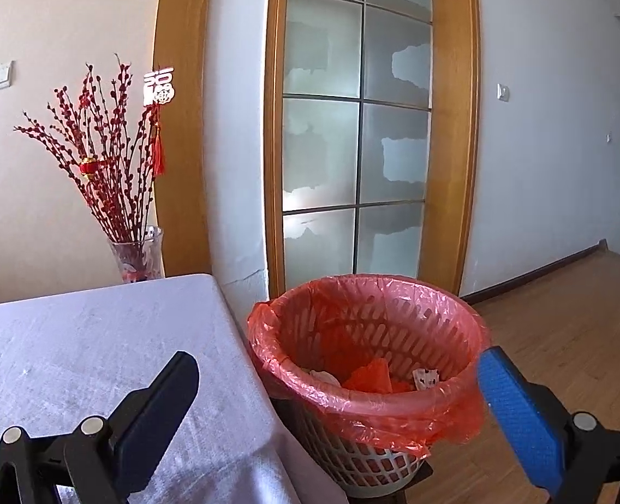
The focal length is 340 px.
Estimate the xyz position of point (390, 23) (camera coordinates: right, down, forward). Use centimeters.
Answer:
(37.0, -112.6, 134.9)

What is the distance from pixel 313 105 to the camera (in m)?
1.36

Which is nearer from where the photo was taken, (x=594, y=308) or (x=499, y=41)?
(x=499, y=41)

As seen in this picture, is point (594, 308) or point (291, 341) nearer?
point (291, 341)

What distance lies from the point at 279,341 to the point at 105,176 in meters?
0.48

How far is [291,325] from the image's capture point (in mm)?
444

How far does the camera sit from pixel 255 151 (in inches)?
41.17

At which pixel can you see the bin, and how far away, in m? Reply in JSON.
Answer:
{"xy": [367, 338], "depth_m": 0.538}

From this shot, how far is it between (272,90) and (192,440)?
1.00 meters

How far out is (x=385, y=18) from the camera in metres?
1.33

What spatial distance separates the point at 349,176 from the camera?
1.54m

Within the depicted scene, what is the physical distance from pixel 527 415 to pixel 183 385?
104mm

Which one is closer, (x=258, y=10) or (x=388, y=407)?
(x=388, y=407)

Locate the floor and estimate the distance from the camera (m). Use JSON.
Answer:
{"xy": [585, 338], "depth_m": 1.345}

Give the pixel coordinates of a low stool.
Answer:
[392,500]

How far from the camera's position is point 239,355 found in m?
0.35

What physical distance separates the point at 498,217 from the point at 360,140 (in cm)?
88.3

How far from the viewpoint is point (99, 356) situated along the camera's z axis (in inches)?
13.05

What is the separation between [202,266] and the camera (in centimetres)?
106.6

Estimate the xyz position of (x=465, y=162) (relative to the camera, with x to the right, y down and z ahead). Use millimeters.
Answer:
(728, -426, 1437)

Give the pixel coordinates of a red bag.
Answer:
[285, 316]
